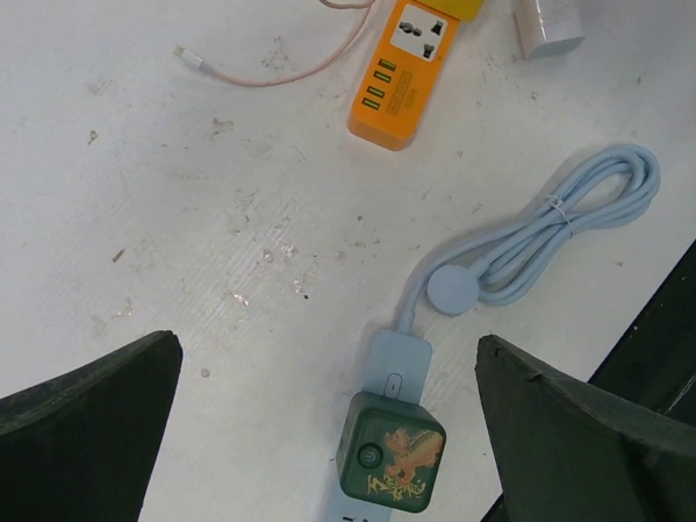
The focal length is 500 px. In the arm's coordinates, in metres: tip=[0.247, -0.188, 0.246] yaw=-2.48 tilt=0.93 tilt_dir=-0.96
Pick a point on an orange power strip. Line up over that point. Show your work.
Orange power strip: pixel (420, 31)
Where the gripper would land: (317, 320)
Gap right in the image ≈ 0.071 m
Gap up in the image ≈ 0.210 m
Image right, in the arm's axes = (cos(yaw), sin(yaw)) = (cos(-2.48), sin(-2.48)) = (-0.789, -0.614)
Image up, in the arm's axes = (-sin(yaw), cos(yaw)) = (0.614, -0.789)
Move = gap right × image right + gap up × image up = 0.071 × (-0.789, -0.614) + 0.210 × (0.614, -0.789) = (0.073, -0.209) m
Target = tip + move = (0.247, -0.188) + (0.073, -0.209) = (0.320, -0.397) m
Distance to move = √(0.073² + (-0.209)²) = 0.221 m
Lined up before moving (within 0.02 m)? 0.221 ≥ 0.02, so no
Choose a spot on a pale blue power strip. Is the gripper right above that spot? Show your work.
Pale blue power strip: pixel (515, 249)
Where the gripper would land: (317, 320)
Gap right in the image ≈ 0.146 m
Gap up in the image ≈ 0.056 m
Image right, in the arm's axes = (cos(yaw), sin(yaw)) = (cos(-2.48), sin(-2.48)) = (-0.789, -0.614)
Image up, in the arm's axes = (-sin(yaw), cos(yaw)) = (0.614, -0.789)
Move = gap right × image right + gap up × image up = 0.146 × (-0.789, -0.614) + 0.056 × (0.614, -0.789) = (-0.081, -0.134) m
Target = tip + move = (0.247, -0.188) + (-0.081, -0.134) = (0.166, -0.322) m
Distance to move = √((-0.081)² + (-0.134)²) = 0.157 m
Lined up (within 0.02 m)? 0.157 ≥ 0.02, so no
